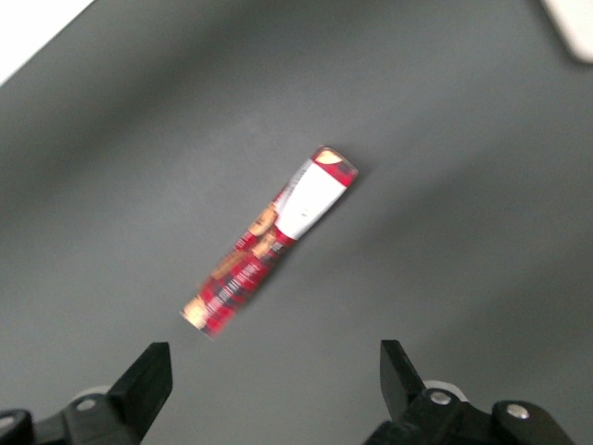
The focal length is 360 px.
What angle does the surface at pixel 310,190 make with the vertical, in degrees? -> about 77°
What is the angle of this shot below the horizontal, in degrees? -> about 81°
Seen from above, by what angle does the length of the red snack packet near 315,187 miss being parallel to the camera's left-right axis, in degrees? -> about 50°
